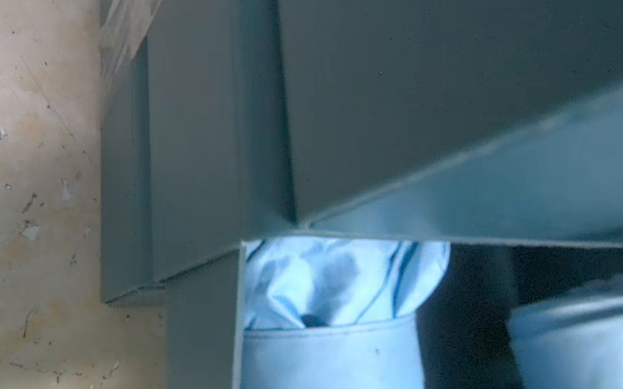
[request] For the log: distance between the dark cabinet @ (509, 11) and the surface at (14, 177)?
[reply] Roughly 202 mm
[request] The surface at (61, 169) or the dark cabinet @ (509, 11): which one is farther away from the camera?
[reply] The surface at (61, 169)
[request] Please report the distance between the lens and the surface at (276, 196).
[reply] Roughly 82 mm
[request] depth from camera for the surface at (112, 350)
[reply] Roughly 189 mm
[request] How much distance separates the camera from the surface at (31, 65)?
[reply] Roughly 202 mm
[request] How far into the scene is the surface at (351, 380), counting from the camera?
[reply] Roughly 99 mm
